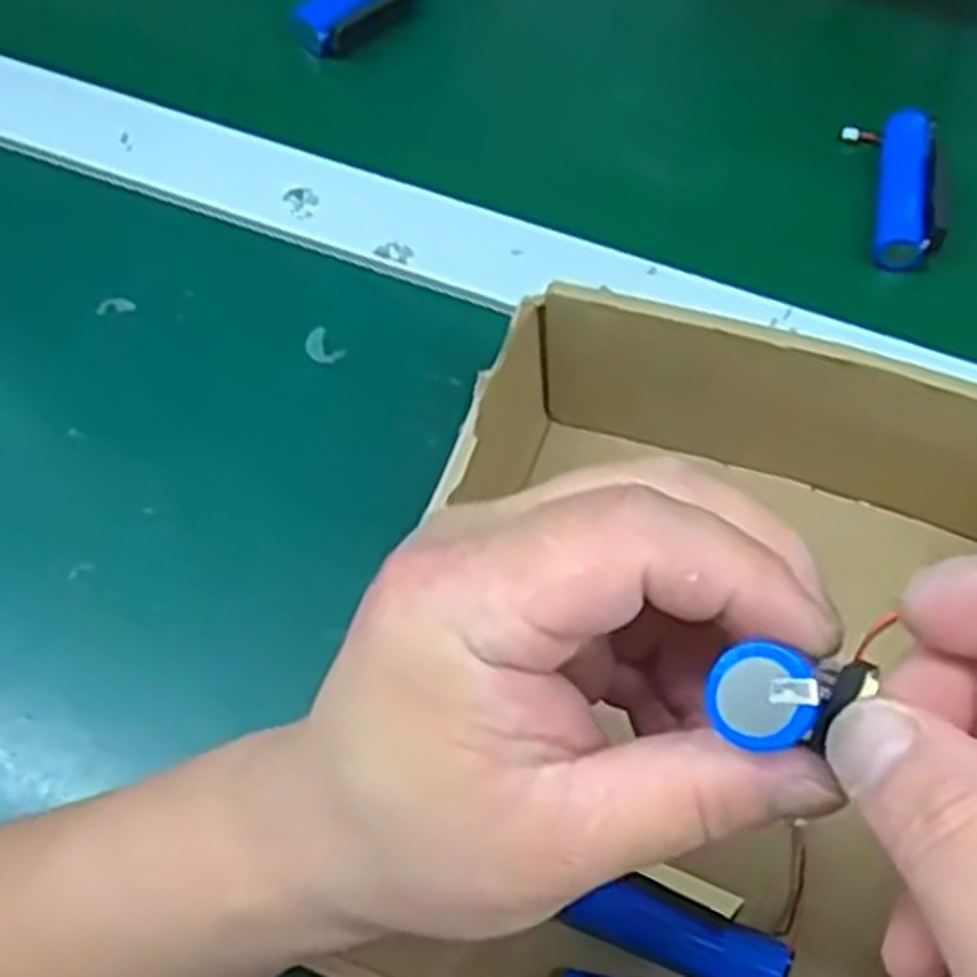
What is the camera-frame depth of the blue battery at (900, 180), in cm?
42.5
